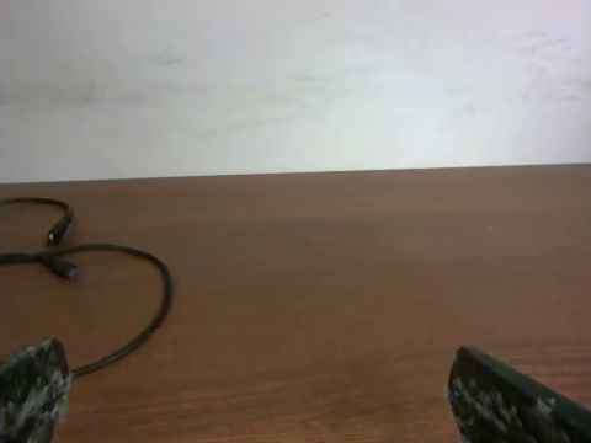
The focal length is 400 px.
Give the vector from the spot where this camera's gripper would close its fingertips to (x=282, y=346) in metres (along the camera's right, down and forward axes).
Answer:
(-0.003, 0.068, 0.229)

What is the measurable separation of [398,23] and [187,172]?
14.49 inches

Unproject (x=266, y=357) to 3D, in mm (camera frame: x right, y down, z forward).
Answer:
(-23, 107, 314)

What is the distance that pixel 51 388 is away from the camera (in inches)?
3.26

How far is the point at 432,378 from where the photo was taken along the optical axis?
306mm

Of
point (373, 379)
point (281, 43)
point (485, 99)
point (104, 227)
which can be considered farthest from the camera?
point (485, 99)

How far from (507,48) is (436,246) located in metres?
0.35

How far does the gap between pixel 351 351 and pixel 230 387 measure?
0.10 m

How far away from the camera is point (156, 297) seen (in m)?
0.37

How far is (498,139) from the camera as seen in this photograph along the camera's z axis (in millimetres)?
675

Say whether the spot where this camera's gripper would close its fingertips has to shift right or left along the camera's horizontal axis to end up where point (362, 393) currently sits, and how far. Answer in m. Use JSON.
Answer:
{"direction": "right", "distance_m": 0.056}

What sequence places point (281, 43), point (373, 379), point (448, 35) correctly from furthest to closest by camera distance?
point (448, 35)
point (281, 43)
point (373, 379)

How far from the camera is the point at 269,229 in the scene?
0.48 metres

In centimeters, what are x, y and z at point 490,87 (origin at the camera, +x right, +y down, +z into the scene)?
(29.7, -20.4, 63.0)

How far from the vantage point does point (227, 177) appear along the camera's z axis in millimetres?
610

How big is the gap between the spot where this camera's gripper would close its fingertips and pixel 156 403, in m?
0.22

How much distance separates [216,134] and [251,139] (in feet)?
0.18

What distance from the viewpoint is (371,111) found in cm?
61.3

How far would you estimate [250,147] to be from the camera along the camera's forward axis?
60.4 centimetres

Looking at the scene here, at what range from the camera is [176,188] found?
0.57 m

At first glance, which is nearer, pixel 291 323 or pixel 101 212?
pixel 291 323

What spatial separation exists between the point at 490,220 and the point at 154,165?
47.3cm

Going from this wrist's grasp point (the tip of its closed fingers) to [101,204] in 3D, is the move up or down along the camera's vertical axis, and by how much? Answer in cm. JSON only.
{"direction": "up", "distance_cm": 5.6}

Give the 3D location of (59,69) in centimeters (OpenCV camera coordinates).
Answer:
(-31.3, -20.2, 50.5)

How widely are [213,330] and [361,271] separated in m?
0.17

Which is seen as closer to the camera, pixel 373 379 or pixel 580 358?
pixel 373 379

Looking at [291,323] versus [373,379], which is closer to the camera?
[373,379]
